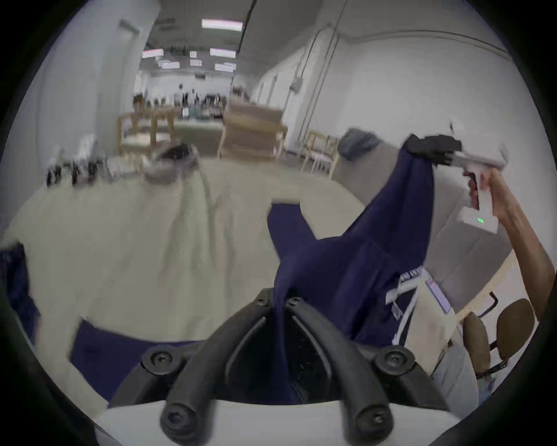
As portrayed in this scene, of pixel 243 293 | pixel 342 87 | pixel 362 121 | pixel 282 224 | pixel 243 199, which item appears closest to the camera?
pixel 243 293

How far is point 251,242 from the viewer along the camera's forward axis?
1.301 ft

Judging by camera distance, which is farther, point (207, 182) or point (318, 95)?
point (318, 95)

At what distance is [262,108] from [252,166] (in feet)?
1.677

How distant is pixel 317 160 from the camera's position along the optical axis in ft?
6.185

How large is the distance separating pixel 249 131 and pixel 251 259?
3.580ft

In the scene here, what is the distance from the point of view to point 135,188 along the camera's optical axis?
1.377ft

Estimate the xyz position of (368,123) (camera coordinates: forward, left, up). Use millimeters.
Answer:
(2122, -1478, 1640)

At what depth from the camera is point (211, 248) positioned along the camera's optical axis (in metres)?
0.345

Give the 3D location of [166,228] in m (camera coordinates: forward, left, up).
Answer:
(0.343, 0.273, -0.011)

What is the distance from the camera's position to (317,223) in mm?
554

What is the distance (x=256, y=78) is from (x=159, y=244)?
26.387 feet

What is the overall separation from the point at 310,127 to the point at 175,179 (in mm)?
3561

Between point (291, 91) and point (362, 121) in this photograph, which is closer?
point (362, 121)

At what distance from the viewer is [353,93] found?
2.325 metres

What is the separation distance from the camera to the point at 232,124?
1.060m

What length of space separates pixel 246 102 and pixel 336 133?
8.486 ft

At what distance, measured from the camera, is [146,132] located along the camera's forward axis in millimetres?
1272

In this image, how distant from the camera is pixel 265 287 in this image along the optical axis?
309mm

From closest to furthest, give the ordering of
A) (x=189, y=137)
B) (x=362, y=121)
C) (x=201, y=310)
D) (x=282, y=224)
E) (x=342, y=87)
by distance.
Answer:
(x=201, y=310)
(x=282, y=224)
(x=189, y=137)
(x=362, y=121)
(x=342, y=87)

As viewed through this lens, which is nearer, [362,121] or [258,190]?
[258,190]

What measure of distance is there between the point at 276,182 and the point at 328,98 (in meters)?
3.500

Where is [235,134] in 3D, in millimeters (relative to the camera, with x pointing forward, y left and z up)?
(1146, 336, 700)
